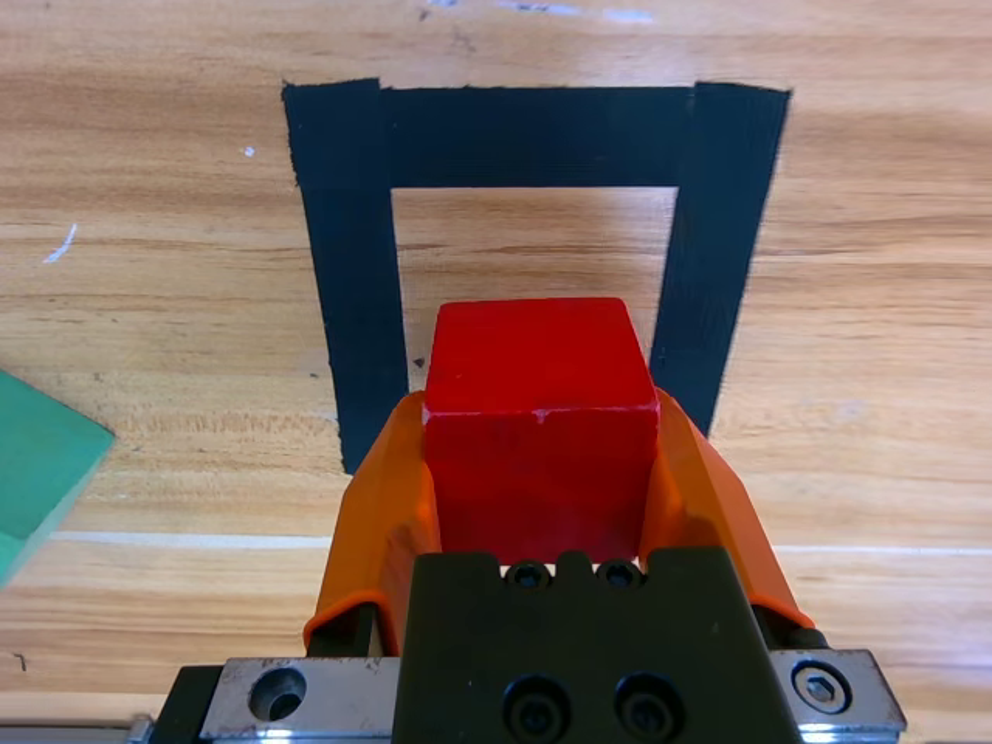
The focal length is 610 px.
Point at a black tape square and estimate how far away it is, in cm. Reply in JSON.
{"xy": [352, 264], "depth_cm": 14.3}
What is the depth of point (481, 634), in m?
0.07
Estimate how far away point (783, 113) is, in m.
0.12
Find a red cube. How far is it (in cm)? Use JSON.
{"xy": [538, 419], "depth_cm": 10.5}
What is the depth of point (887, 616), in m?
0.21
